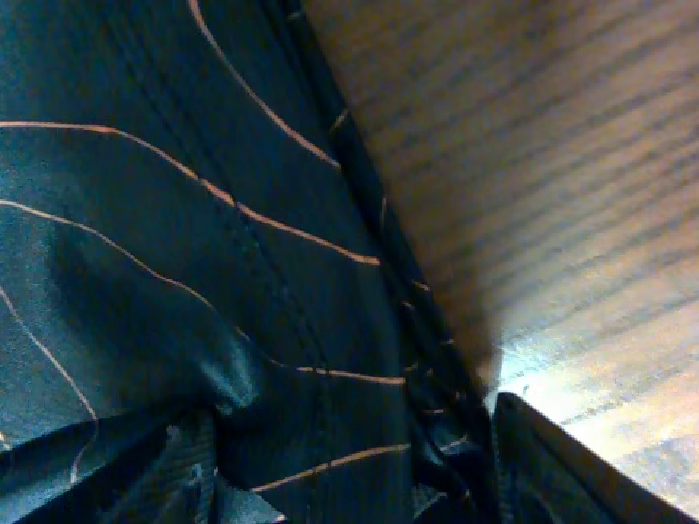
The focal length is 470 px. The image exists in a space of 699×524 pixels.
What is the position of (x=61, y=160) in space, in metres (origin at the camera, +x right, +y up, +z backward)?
(-0.047, 0.017, -0.076)

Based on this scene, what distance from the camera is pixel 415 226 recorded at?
0.08 metres

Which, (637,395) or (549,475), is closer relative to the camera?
(549,475)

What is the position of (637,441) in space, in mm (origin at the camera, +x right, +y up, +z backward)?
(66, -41, -108)

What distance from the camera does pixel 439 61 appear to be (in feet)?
0.24

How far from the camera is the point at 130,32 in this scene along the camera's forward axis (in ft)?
0.23

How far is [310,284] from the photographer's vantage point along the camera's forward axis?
0.09 meters

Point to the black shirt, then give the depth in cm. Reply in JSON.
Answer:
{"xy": [107, 219], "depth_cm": 8.1}

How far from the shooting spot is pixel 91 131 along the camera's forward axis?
2.95 inches

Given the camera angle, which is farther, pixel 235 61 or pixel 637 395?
pixel 637 395

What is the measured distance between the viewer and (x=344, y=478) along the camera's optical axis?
3.87 inches

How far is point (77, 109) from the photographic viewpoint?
0.241 feet

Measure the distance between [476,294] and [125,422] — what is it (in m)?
0.08

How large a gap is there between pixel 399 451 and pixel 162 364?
0.05m

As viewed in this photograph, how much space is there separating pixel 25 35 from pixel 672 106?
10.2 centimetres

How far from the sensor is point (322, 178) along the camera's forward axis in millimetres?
79

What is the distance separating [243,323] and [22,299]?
0.04 metres

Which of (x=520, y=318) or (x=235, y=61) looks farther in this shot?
(x=520, y=318)
